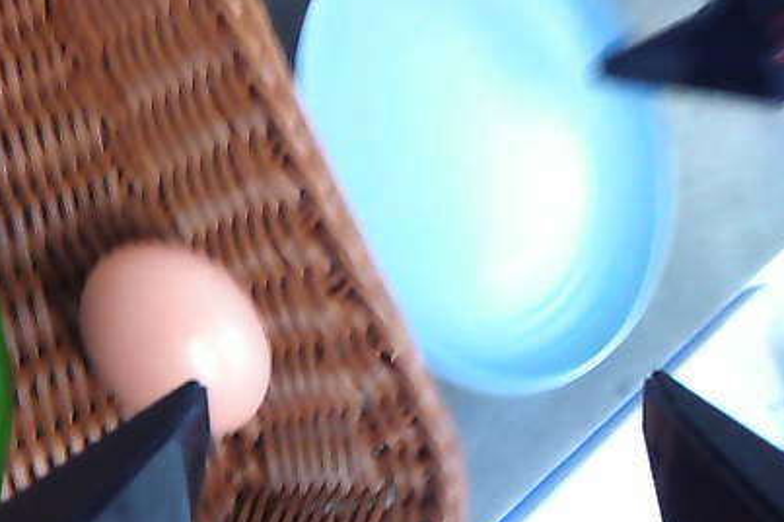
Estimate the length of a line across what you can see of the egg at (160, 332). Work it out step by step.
Actual size ≈ 5.3 cm
Endpoints: (80, 309), (271, 365)
Apparent size = √((271 - 80)² + (365 - 309)²) = 199 px
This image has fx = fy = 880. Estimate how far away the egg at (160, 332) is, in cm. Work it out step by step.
Depth = focal length × actual size / apparent size = 880 × 5.3 / 199 = 23.4 cm
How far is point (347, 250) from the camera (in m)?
0.261
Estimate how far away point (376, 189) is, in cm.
35.4
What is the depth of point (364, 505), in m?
0.266
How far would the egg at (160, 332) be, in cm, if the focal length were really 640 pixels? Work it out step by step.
Depth = focal length × actual size / apparent size = 640 × 5.3 / 199 = 17.0 cm
